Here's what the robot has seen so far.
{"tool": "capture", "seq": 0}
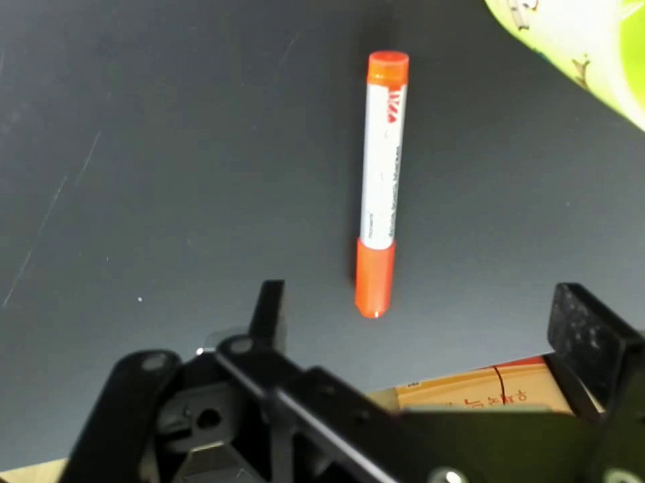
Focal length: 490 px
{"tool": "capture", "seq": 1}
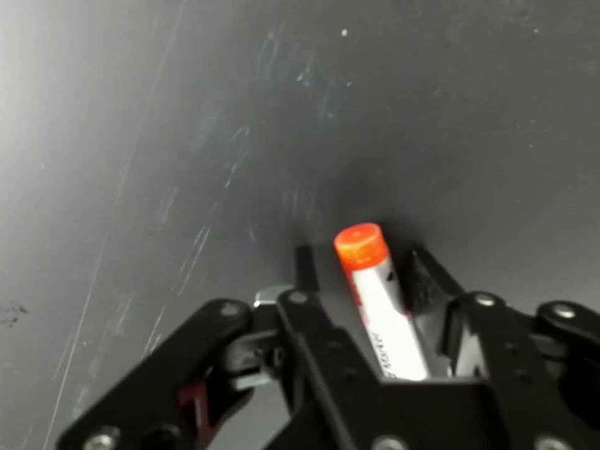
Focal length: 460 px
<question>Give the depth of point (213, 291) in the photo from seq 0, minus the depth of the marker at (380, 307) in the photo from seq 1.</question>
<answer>11.5 cm.</answer>
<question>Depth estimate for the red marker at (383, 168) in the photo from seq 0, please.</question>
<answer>22.4 cm.</answer>
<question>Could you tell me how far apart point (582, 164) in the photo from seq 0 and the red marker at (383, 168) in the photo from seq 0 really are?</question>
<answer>10.6 cm.</answer>
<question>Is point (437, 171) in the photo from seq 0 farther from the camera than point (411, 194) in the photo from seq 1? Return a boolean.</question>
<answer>True</answer>
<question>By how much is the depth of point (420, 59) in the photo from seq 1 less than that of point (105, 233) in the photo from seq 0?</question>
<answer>10.4 cm.</answer>
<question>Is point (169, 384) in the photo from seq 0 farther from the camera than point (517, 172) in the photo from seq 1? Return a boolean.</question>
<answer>False</answer>
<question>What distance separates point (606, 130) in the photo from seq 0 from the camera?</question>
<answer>23.6 cm.</answer>
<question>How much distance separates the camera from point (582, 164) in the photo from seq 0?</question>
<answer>24.7 cm.</answer>
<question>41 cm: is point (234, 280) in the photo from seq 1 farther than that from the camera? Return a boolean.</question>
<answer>False</answer>
